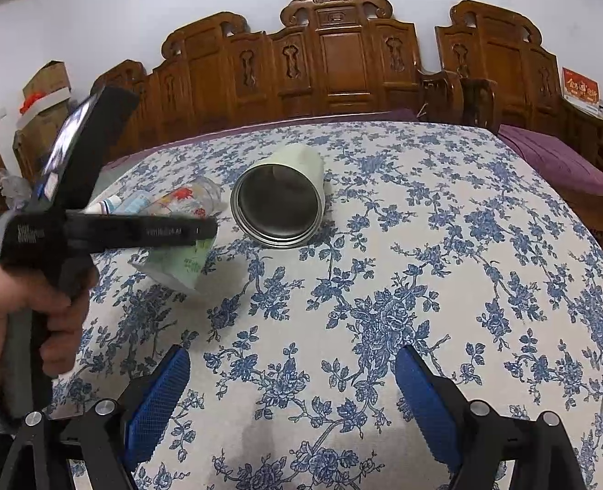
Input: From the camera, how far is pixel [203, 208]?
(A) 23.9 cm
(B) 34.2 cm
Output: B
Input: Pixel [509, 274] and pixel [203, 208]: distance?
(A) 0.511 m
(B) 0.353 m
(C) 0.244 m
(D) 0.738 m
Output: B
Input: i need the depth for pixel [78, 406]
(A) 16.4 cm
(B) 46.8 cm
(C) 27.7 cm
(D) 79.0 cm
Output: A
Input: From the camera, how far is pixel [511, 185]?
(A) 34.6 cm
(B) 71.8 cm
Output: A
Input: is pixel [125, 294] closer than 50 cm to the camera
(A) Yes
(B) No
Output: A
